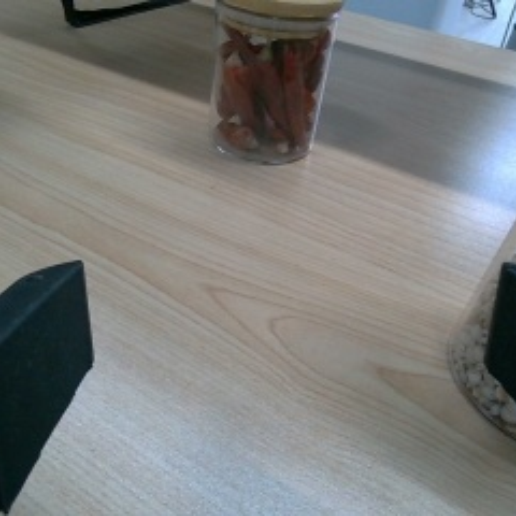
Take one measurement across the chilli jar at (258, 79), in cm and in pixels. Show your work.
Physical span ~ 4.8 cm
Opposite edges: (214, 77), (324, 82)
Span in pixels = sqrt((324 - 214)**2 + (82 - 77)**2) = 110 px
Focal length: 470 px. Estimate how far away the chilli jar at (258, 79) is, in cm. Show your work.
Depth = focal length * physical span / span in pixels = 470 * 4.8 / 110 = 20.5 cm
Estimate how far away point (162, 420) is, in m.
0.110
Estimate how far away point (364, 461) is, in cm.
10.7
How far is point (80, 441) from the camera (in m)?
0.104
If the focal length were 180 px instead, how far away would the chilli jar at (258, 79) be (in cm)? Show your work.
Depth = focal length * physical span / span in pixels = 180 * 4.8 / 110 = 7.9 cm
